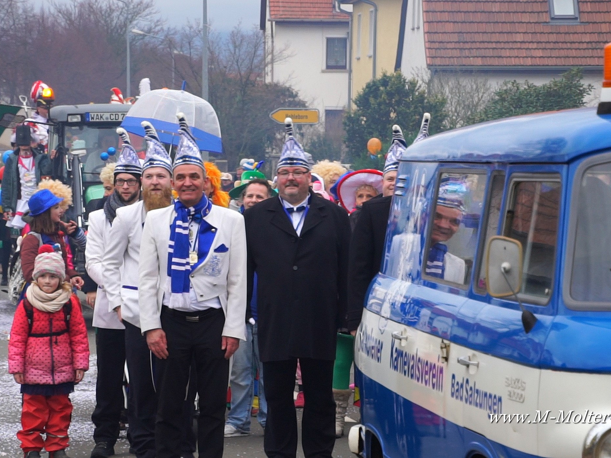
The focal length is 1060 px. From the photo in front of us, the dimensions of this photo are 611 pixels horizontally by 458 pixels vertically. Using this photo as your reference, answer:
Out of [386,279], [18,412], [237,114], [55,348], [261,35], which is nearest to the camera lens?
[386,279]

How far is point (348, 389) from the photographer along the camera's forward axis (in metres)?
7.72

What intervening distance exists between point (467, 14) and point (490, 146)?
28.5m

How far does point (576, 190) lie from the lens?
11.7 ft

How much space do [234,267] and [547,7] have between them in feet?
85.1

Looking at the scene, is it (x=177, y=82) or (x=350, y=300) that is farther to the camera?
(x=177, y=82)

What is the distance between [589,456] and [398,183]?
2468 mm

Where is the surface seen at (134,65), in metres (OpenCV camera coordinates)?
(-10.49, -10.00, 64.52)

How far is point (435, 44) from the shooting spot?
3178 cm

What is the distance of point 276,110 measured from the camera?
51.9ft

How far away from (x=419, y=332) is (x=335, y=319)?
5.86 ft

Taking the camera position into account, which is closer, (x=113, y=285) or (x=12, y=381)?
(x=113, y=285)

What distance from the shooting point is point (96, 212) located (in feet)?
24.4

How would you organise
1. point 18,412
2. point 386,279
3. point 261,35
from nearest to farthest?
point 386,279 < point 18,412 < point 261,35

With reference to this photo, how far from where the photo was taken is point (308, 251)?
6301 millimetres

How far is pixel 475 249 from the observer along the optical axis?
4194 millimetres

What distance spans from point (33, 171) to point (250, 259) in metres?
10.5

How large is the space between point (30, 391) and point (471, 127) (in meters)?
3.49

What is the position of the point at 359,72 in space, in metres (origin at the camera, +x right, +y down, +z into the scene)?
(2.43, -7.02, 47.25)

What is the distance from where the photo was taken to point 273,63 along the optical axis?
152 feet

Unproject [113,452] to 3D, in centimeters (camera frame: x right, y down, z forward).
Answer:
(-132, 154, 725)

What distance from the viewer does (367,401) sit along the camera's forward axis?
17.9 feet

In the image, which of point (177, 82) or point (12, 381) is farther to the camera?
point (177, 82)
